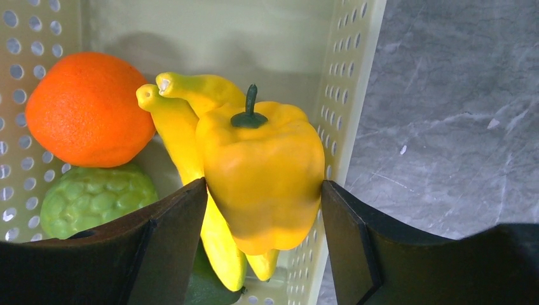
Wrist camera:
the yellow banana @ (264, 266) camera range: 19.6 centimetres
